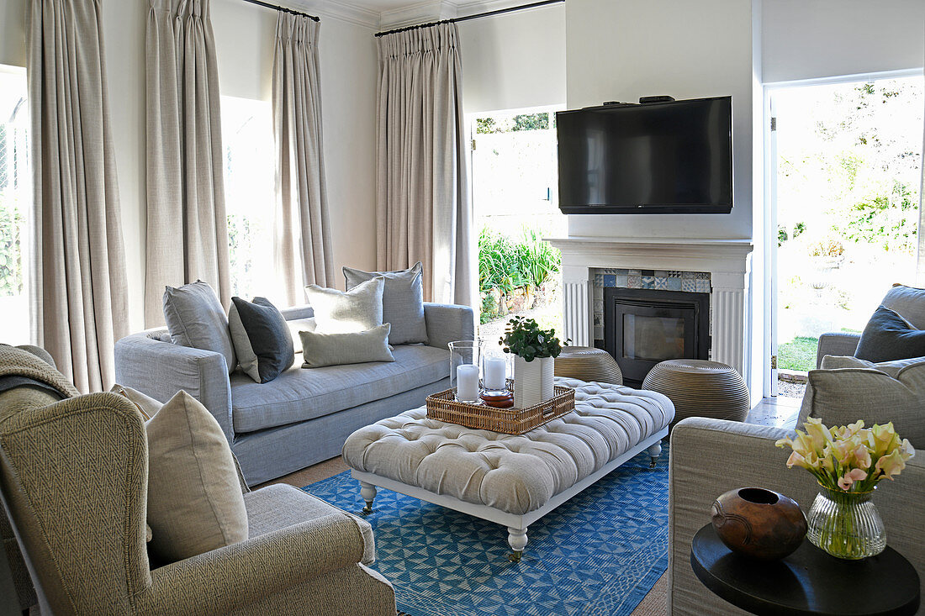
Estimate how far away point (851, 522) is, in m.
1.511
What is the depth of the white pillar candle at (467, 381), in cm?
330.9
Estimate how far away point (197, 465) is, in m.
1.643
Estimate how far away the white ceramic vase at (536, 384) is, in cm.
320.3
